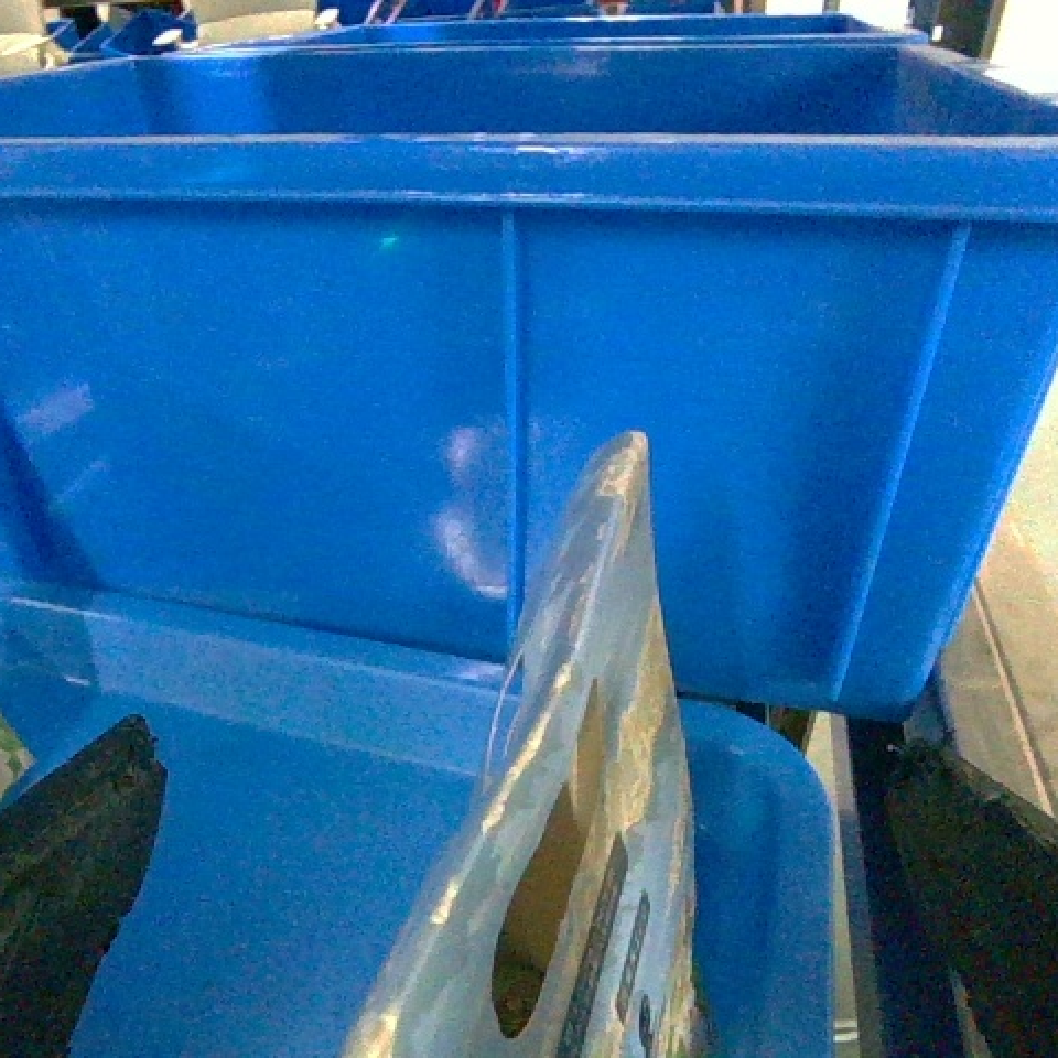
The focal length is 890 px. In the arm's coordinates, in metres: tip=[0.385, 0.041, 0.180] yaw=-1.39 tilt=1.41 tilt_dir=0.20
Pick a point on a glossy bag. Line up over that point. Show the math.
Glossy bag: pixel (571, 794)
Spot straight below the gripper: (522, 747)
Gap right in the picture ~ 0.005 m
Gap up in the picture ~ -0.001 m
Picture right, in the arm's axes = (cos(yaw), sin(yaw)) = (cos(-1.39), sin(-1.39)) = (0.180, -0.984)
Picture up, in the arm's axes = (-sin(yaw), cos(yaw)) = (0.984, 0.180)
Move = gap right * picture right + gap up * picture up = 0.005 * (0.180, -0.984) + (-0.001) * (0.984, 0.180) = (0.000, -0.005) m
Target = tip + move = (0.385, 0.041) + (0.000, -0.005) = (0.385, 0.036) m
Length of the move = sqrt(0.000**2 + (-0.005)**2) = 0.005 m
Already lined up (within 0.02 m)? 0.005 < 0.02, so yes
